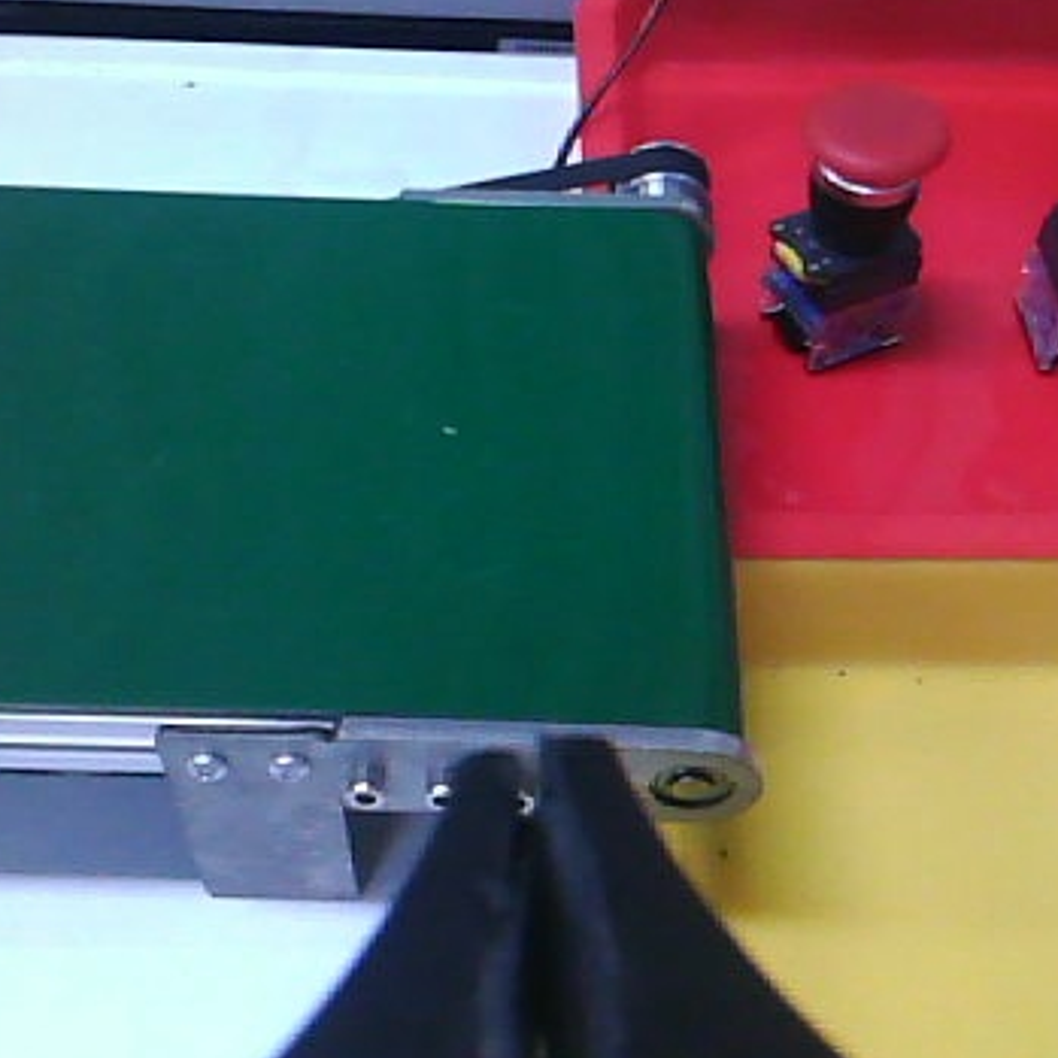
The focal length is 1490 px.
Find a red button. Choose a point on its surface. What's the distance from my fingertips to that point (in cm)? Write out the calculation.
Where the fingertips would meet: at (562, 865), depth ~ 11.7 cm
Red button: at (880, 134), depth ~ 38.0 cm
Forward = object depth - fingertip depth = 38.0 - 11.7 = 26.3 cm
Right of the fingertips ~ 8.8 cm
Down from the fingertips ~ -11.3 cm
Distance = sqrt(forward**2 + right**2 + down**2) = sqrt(26.3**2 + 8.8**2 + (-11.3)**2) = 29.9 cm
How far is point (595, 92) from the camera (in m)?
0.463
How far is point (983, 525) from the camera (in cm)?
35.7
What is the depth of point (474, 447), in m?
0.323
